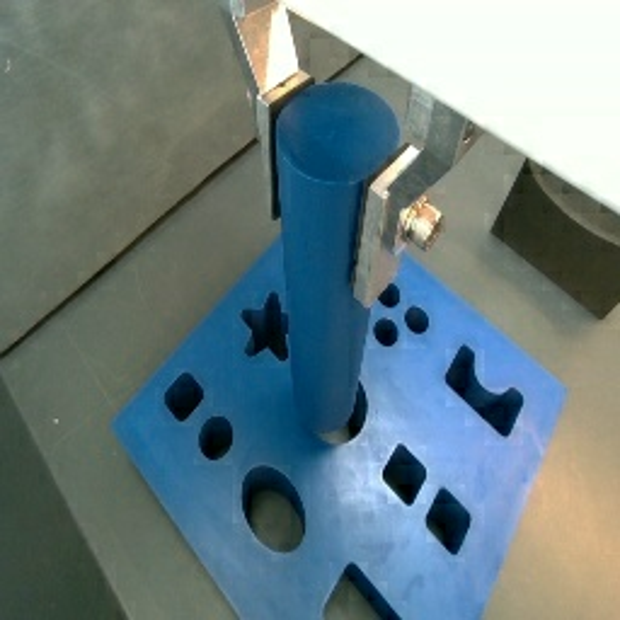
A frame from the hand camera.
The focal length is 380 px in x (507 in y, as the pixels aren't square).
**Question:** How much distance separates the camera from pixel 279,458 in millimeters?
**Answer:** 247

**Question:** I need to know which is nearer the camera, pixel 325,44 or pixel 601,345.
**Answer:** pixel 601,345

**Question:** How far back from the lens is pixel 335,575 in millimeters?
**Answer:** 220

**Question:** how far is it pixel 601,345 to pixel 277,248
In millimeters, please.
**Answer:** 304

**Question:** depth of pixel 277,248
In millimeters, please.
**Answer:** 318

